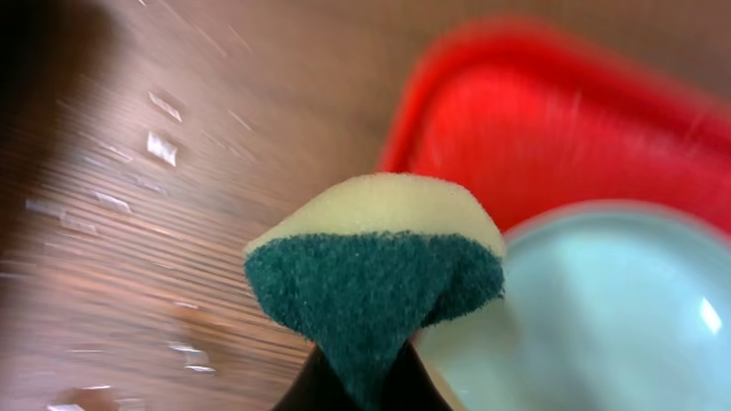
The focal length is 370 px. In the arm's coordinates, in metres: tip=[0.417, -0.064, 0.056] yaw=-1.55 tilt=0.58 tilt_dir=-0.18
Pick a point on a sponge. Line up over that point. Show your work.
Sponge: at (377, 268)
Where the gripper would land: (362, 337)
Error right in the picture ≈ -0.002 m
Error up in the picture ≈ 0.020 m
Picture right, in the arm's axes = (cos(yaw), sin(yaw)) = (cos(-1.55), sin(-1.55)) = (0.021, -1.000)
Picture up, in the arm's axes = (-sin(yaw), cos(yaw)) = (1.000, 0.021)
Move = error right × picture right + error up × picture up = -0.002 × (0.021, -1.000) + 0.020 × (1.000, 0.021) = (0.020, 0.002) m
New position = tip + move = (0.417, -0.064) + (0.020, 0.002) = (0.437, -0.062) m
Distance to move = √(0.020² + 0.002²) = 0.02010 m
Lined up to begin with (within 0.02 m)? 0.02010 ≥ 0.02, so no
